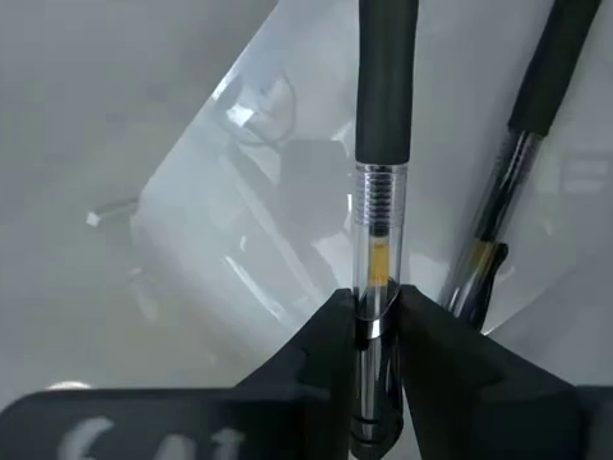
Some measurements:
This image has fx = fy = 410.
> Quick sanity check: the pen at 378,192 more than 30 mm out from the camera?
Yes.
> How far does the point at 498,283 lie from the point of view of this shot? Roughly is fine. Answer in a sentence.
From the viewpoint of this photo, the point at 498,283 is 127 mm away.
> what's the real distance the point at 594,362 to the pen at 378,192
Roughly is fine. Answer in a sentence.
Taking depth into account, the point at 594,362 and the pen at 378,192 are 69 mm apart.
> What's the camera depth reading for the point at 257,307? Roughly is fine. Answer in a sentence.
Measured from the camera, the point at 257,307 is 155 mm away.
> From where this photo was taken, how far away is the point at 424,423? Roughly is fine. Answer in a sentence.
Seen from the camera, the point at 424,423 lies at a depth of 79 mm.
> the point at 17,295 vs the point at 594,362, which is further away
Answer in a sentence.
Of the point at 17,295 and the point at 594,362, the more remote from the camera is the point at 17,295.
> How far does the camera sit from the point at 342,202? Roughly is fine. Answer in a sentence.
Looking through the camera, the point at 342,202 is about 134 mm away.
